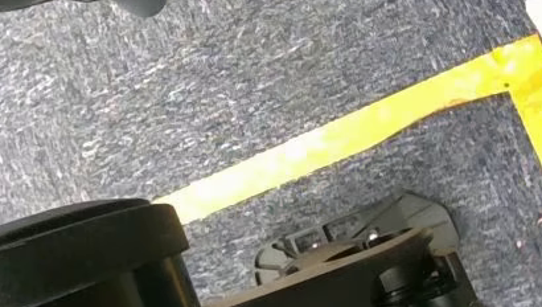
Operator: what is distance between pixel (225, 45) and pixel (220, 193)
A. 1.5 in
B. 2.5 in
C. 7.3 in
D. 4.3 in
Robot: C
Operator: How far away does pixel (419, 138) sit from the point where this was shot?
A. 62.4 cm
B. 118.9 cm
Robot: A
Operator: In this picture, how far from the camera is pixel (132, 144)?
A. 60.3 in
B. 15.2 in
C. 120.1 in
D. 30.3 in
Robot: D
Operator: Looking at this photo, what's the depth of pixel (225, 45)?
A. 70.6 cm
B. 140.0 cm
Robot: A
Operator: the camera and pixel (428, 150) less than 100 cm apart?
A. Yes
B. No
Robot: A
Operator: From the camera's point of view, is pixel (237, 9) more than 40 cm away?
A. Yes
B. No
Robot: A
